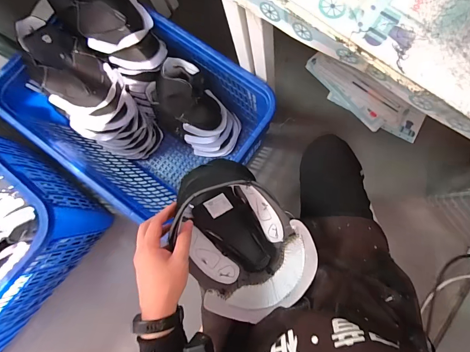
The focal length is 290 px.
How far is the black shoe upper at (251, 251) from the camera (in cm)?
49.0
